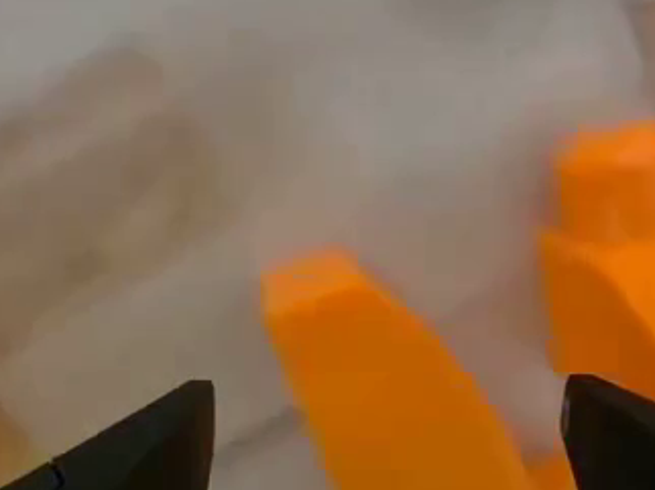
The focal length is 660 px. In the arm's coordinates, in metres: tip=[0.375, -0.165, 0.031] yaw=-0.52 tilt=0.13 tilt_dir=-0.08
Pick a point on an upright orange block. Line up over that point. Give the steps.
Upright orange block: at (409, 448)
Where the gripper would land: (379, 375)
Error right in the picture: about 0.006 m
Error up in the picture: about -0.015 m
Picture right, in the arm's axes = (cos(yaw), sin(yaw)) = (cos(-0.52), sin(-0.52)) = (0.868, -0.497)
Picture up, in the arm's axes = (-sin(yaw), cos(yaw)) = (0.497, 0.868)
Move = error right * picture right + error up * picture up = 0.006 * (0.868, -0.497) + (-0.015) * (0.497, 0.868) = (-0.002, -0.016) m
Goal = tip + move = (0.375, -0.165) + (-0.002, -0.016) = (0.373, -0.181) m
Length of the move = sqrt((-0.002)^2 + (-0.016)^2) = 0.016 m
Already lined up (within 0.02 m)? 0.016 < 0.02, so yes
